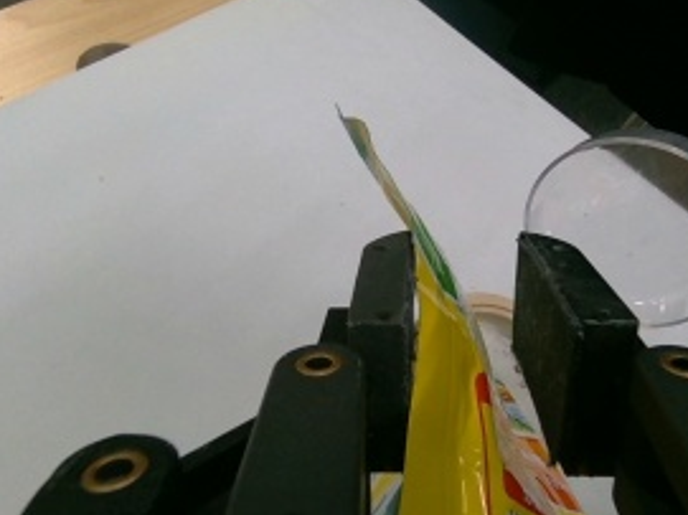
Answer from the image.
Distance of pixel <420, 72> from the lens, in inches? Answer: 17 inches
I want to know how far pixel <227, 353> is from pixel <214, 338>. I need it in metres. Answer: 0.01 metres
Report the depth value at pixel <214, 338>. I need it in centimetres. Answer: 30 centimetres
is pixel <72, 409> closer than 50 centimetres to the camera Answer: yep
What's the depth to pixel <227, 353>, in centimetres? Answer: 30 centimetres
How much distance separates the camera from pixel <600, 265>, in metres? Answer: 0.21 metres
